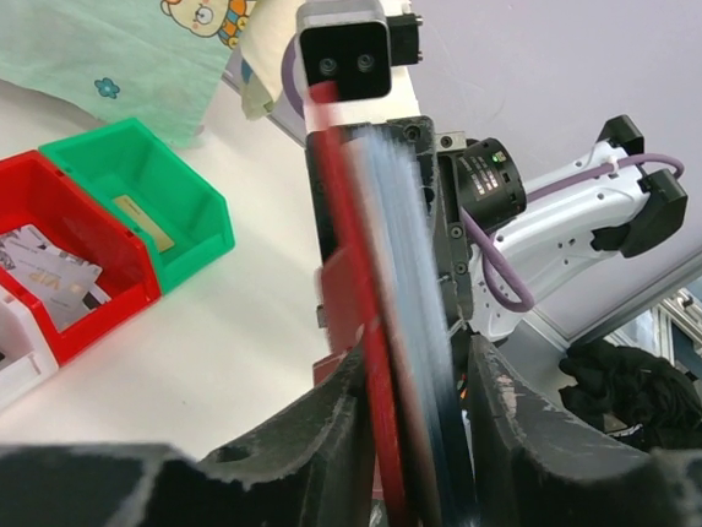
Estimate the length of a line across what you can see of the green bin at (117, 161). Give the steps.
Real size ~ 18.3 cm
Edge pixels: (93, 130), (208, 263)
Size in pixels = sqrt((208 - 93)**2 + (263 - 130)**2) = 176 px
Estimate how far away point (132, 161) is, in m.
0.624
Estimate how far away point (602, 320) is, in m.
0.987
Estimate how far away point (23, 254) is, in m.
0.516
